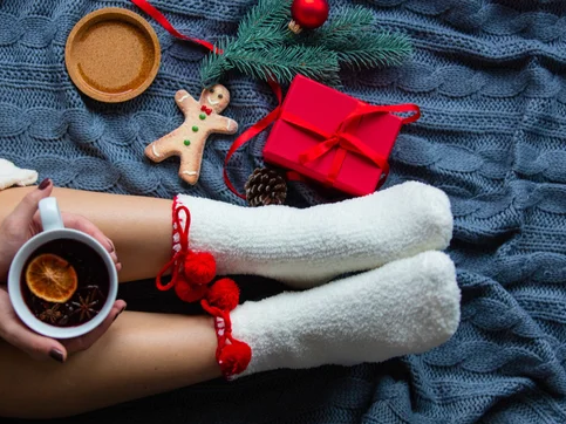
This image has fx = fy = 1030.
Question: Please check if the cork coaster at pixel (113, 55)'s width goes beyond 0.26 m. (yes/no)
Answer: No.

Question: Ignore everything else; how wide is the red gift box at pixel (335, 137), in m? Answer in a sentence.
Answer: Side to side, the width of the red gift box at pixel (335, 137) is about 0.14 m.

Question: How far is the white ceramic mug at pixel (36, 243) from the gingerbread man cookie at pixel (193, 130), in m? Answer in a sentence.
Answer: The actual distance between the white ceramic mug at pixel (36, 243) and the gingerbread man cookie at pixel (193, 130) is close to 0.31 m.

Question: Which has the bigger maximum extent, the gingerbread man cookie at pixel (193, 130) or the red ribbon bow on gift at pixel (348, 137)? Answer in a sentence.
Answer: In actual size, the bigger of the red ribbon bow on gift at pixel (348, 137) and the gingerbread man cookie at pixel (193, 130) is the red ribbon bow on gift.

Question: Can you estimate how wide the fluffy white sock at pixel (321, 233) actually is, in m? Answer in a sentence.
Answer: The fluffy white sock at pixel (321, 233) is approximately 0.08 m in width.

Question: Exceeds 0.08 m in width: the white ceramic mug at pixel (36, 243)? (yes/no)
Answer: Yes.

